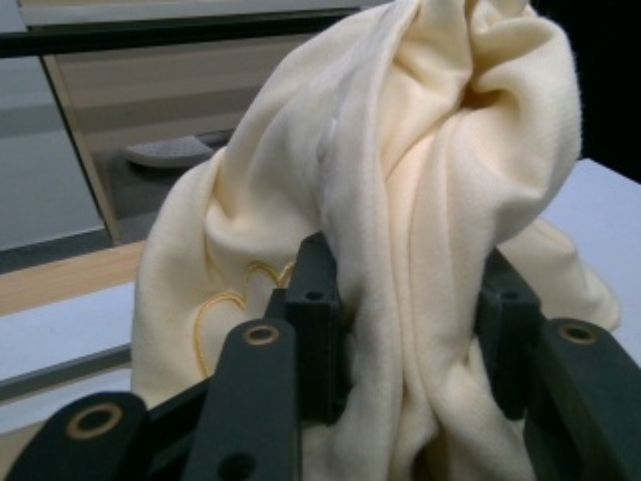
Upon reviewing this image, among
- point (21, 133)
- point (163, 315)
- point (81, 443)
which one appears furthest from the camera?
point (21, 133)

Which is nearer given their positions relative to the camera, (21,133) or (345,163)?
(345,163)

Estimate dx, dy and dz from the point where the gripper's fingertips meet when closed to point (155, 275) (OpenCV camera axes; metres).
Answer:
(-0.066, 0.003, 0.020)

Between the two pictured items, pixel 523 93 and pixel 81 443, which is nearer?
pixel 81 443

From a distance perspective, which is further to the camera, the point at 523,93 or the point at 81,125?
the point at 81,125

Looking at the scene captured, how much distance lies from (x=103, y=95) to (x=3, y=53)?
309 mm

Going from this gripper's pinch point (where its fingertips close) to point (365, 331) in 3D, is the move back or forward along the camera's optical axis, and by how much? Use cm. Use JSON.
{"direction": "back", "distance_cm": 3.3}

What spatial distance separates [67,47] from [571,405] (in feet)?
4.211

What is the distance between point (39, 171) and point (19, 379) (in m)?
1.283

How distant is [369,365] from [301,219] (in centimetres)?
5.1

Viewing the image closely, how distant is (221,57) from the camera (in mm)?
1362

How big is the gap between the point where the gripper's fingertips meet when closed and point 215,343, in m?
0.061

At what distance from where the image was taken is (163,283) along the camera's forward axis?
13.4 centimetres

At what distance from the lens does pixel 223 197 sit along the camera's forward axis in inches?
5.56

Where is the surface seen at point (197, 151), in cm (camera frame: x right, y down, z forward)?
(-50.5, -36.8, 182.6)

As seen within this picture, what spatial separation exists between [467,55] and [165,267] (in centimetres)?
10.1

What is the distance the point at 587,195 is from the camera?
1.858ft

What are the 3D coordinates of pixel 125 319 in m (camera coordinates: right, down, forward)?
(-0.173, 0.071, 0.398)

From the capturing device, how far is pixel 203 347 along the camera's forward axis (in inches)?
5.45

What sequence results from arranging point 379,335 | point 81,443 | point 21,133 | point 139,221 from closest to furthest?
point 81,443 → point 379,335 → point 21,133 → point 139,221

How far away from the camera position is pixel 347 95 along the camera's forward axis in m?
0.086

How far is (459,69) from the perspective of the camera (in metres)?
0.089

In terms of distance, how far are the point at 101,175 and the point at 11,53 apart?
52.3 cm

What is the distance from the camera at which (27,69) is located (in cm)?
116.5

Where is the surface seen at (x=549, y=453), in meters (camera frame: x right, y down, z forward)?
(0.036, 0.034, 0.067)

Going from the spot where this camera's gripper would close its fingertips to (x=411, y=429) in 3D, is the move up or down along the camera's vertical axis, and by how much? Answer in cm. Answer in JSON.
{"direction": "down", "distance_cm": 2.7}

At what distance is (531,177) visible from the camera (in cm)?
7.7
